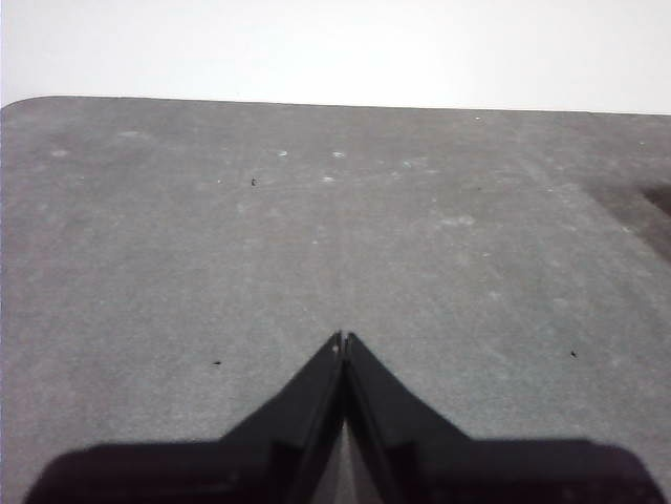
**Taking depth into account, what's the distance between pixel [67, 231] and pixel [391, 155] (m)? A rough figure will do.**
~0.34 m.

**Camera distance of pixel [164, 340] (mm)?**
~288 mm.

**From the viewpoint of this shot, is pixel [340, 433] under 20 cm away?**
Yes.

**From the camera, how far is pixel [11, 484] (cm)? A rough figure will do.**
~21 cm.

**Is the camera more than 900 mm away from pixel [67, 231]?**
No.

